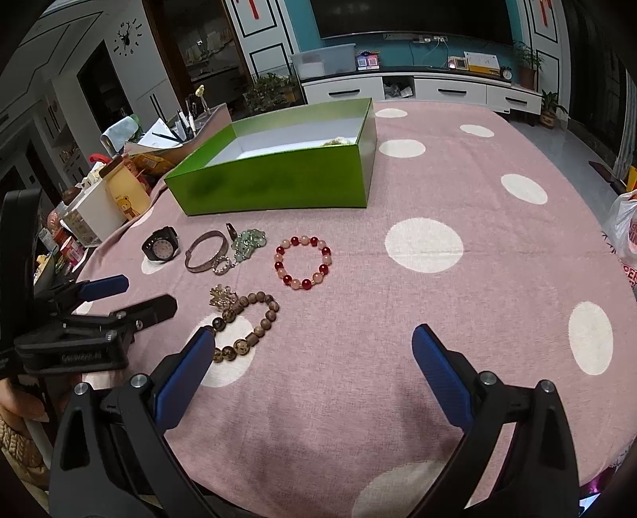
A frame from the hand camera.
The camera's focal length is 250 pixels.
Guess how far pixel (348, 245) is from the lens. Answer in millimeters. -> 222 mm, roughly.
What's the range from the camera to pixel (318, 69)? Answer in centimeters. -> Around 142.0 cm.
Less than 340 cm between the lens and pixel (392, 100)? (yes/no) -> yes
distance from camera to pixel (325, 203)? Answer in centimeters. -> Its depth is about 26.1 cm.
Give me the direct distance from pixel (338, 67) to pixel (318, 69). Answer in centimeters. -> About 14.8 cm, straight-line.
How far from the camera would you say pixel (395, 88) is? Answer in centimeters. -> Close to 145.9 cm.
